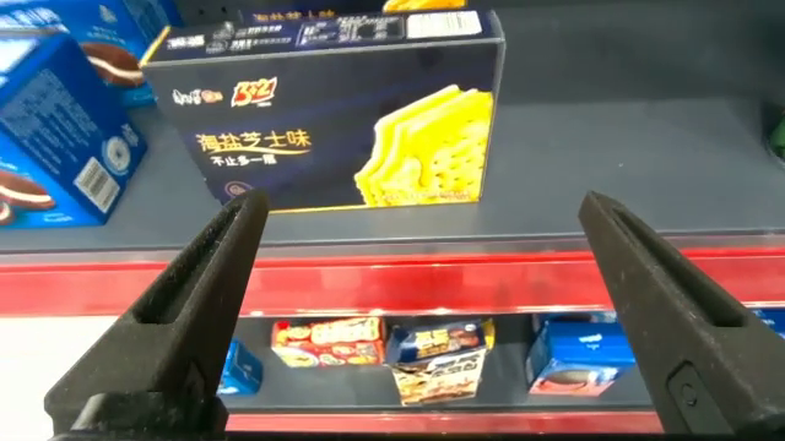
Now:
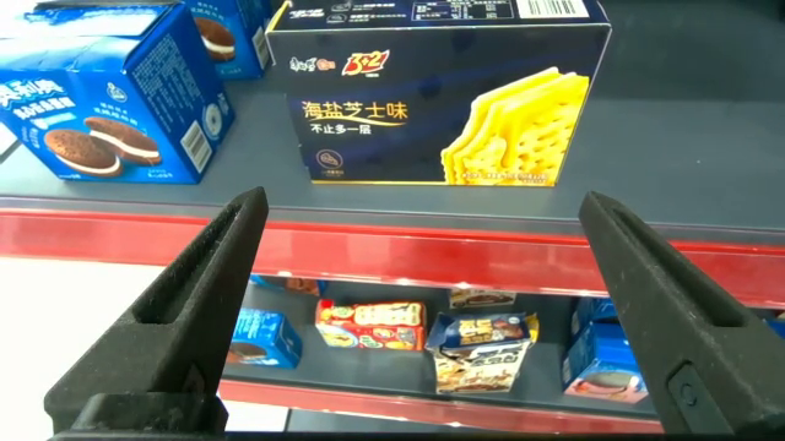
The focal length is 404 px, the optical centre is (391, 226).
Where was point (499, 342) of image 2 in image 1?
[456, 352]
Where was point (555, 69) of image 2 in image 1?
[454, 86]
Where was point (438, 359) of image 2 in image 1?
[397, 374]
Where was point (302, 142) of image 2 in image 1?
[206, 176]
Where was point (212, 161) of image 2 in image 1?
[121, 198]
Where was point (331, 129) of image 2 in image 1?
[234, 161]
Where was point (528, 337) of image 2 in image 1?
[483, 344]
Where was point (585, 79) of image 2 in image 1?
[488, 94]
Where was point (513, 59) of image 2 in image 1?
[409, 79]
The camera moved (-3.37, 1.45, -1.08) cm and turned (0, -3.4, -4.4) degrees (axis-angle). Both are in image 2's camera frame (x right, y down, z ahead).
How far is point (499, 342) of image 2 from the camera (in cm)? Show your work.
Match in image 1: (456, 352)
Lens distortion: small
Corrected for the turn = (456, 352) rotated by (0, 3.4, 4.4) degrees = (471, 359)
Parallax in x = 471 - 499 = -28 px
Pixels from centre = 471 - 391 = 80 px
Depth = (focal length * move right - pixels from centre * move ahead) / parallax = (404 * (-3.37) - 80 * (-1.08)) / (-28) = (-1361.48 - (-86.4)) / (-28) = -1275.08 / (-28) = 45.5 cm
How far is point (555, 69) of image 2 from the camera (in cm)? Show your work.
Match in image 1: (454, 86)
Lens distortion: small
Corrected for the turn = (454, 86) rotated by (0, 3.4, 4.4) degrees = (490, 91)
Parallax in x = 490 - 555 = -65 px
Pixels from centre = 490 - 391 = 99 px
Depth = (focal length * move right - pixels from centre * move ahead) / parallax = (404 * (-3.37) - 99 * (-1.08)) / (-65) = (-1361.48 - (-106.92)) / (-65) = -1254.56 / (-65) = 19.3 cm
